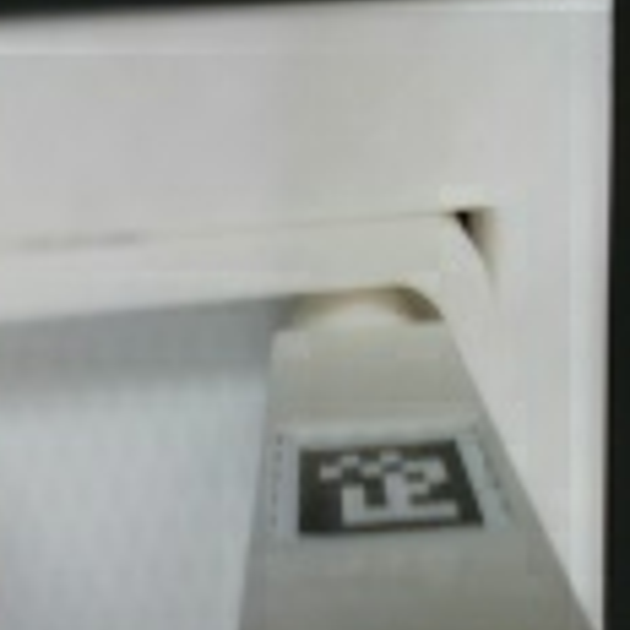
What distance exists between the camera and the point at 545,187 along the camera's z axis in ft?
0.496

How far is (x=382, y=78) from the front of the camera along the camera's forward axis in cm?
15.0

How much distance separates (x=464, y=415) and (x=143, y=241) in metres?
0.067

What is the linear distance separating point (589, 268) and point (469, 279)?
22 millimetres

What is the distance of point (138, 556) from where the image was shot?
188 millimetres

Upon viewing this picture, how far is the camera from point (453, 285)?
15.3 centimetres

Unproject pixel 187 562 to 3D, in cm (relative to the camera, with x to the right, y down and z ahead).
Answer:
(-2.8, 3.0, 18.8)

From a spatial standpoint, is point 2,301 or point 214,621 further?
point 214,621

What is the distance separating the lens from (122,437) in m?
0.184

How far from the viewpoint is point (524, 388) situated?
156mm

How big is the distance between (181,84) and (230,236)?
0.017 m

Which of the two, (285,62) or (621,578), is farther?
(621,578)

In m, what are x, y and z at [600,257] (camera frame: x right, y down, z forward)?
(0.051, -0.006, 0.152)

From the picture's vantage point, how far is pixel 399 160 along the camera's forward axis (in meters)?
0.151

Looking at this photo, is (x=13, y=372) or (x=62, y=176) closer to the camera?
(x=62, y=176)

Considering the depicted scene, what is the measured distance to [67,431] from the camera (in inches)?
7.24

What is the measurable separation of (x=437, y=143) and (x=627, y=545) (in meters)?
0.078

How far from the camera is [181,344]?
7.16 inches

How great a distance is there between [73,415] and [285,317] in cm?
4.6

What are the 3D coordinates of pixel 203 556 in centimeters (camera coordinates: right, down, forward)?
(-2.4, 3.0, 18.8)
